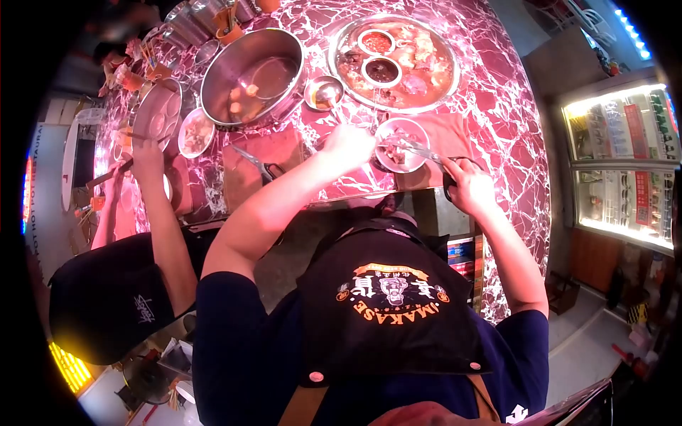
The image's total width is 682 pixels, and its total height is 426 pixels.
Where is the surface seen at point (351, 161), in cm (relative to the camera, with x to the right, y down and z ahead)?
(-1.1, -9.4, 36.0)

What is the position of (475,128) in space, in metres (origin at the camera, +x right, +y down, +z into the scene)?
(0.387, -0.294, 0.605)

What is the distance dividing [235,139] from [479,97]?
2.772 ft

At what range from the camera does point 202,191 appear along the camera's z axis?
0.616 meters

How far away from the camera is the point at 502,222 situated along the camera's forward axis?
1.175 feet

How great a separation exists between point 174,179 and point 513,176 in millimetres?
1256

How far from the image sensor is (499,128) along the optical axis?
1.981ft

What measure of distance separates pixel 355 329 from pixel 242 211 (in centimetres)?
24.4

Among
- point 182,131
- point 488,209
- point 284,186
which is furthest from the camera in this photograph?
point 182,131

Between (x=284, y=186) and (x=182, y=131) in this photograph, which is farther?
(x=182, y=131)

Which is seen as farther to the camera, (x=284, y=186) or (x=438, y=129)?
(x=438, y=129)

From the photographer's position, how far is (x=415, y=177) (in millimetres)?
617

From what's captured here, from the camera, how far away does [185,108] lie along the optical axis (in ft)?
1.696

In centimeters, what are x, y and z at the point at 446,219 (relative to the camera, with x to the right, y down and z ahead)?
(61.3, 1.9, 143.1)

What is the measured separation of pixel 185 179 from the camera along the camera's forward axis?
1.997 ft

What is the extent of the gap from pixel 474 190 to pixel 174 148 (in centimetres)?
94.4

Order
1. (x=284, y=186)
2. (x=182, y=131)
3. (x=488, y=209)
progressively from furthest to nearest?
(x=182, y=131)
(x=488, y=209)
(x=284, y=186)

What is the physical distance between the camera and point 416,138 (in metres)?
0.574

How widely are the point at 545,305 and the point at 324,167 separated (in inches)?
19.70

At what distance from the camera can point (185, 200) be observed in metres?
0.610

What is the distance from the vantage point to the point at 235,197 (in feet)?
2.025

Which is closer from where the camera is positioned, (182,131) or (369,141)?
(369,141)

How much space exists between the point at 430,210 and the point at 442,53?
103.7 cm
